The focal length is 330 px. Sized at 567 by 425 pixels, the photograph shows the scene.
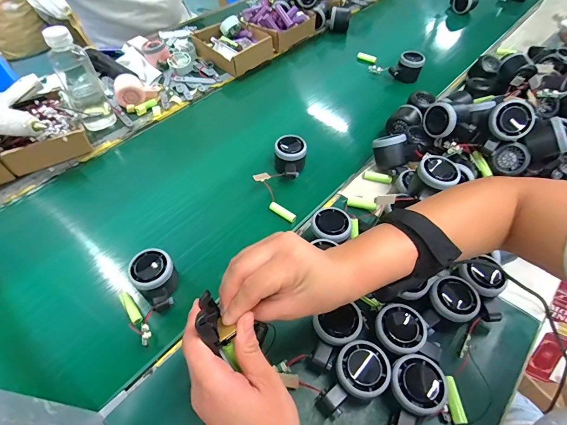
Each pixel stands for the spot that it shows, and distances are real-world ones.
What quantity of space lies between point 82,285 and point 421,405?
510 millimetres

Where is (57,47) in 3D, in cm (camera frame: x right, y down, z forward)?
(-40.2, -29.4, 58.1)

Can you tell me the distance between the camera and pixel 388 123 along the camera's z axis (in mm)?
675

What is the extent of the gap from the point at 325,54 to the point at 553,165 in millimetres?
774

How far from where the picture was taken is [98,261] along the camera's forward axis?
0.565m

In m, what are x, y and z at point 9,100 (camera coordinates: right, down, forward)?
(-0.504, -0.206, 0.603)

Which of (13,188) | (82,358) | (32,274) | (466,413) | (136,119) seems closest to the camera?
(466,413)

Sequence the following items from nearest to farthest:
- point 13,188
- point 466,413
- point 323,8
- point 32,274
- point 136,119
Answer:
point 466,413, point 32,274, point 13,188, point 136,119, point 323,8

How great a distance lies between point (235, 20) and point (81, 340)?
0.839 meters

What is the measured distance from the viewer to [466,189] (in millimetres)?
329

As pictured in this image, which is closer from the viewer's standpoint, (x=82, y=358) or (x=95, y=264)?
(x=82, y=358)

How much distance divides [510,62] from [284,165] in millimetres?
508

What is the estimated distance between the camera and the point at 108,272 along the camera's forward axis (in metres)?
0.555

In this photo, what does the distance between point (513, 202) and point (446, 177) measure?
161 millimetres

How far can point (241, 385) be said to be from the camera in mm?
231

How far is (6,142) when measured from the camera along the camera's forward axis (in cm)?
59.2

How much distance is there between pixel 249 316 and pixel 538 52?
93.0cm

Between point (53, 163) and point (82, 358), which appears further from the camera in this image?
point (53, 163)

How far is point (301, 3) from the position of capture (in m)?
0.940

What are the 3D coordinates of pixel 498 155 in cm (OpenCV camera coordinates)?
(34.5, -9.2, 52.4)

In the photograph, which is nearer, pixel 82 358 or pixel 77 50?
pixel 82 358

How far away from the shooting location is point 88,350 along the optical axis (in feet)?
1.483

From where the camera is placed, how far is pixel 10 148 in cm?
58.9
